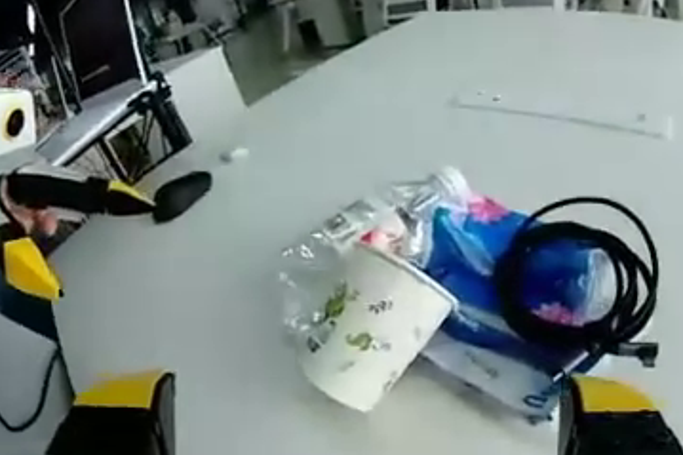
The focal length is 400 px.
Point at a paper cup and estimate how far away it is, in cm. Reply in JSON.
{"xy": [387, 307], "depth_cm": 20.0}
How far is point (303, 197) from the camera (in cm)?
44.3
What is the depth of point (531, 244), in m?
0.24
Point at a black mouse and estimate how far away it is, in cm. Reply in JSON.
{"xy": [175, 195], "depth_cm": 50.0}
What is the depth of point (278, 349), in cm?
28.1
